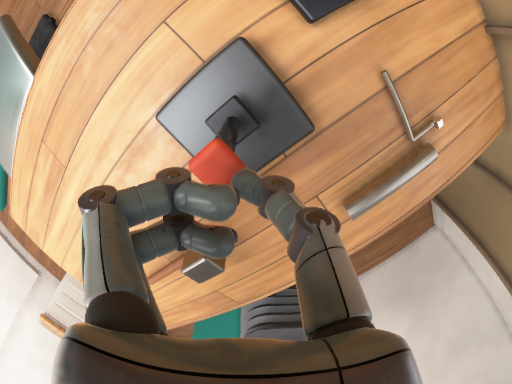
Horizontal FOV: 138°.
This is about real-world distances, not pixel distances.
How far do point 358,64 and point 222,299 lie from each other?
1.944ft

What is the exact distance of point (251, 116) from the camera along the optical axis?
9.41 inches

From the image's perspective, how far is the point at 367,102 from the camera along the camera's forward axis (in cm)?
26.8

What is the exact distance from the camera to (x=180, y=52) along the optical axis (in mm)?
229

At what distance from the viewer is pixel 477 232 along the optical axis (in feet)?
2.022

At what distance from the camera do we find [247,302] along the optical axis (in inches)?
20.80

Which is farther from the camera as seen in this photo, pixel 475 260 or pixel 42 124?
pixel 475 260

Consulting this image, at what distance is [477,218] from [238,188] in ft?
3.713

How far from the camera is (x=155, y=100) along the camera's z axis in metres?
0.262

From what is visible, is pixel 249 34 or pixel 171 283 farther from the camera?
pixel 171 283

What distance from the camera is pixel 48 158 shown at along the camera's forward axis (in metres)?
0.291

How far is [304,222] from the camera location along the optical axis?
0.273 feet

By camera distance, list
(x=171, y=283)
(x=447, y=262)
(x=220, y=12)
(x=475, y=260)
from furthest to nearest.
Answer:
(x=447, y=262), (x=475, y=260), (x=171, y=283), (x=220, y=12)

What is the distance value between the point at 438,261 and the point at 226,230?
2004mm

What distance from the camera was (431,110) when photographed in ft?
0.871

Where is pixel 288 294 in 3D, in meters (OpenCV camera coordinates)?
(0.109, 0.342, 0.649)

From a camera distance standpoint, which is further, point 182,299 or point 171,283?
point 182,299

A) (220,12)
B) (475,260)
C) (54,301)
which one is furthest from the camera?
(54,301)

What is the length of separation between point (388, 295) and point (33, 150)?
2.189 metres

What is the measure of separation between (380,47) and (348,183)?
0.230 m

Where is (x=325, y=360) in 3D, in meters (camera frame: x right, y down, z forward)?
(0.012, 0.029, 0.028)

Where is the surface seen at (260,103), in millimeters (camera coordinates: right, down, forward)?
(6, -110, 249)

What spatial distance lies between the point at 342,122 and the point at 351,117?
17mm
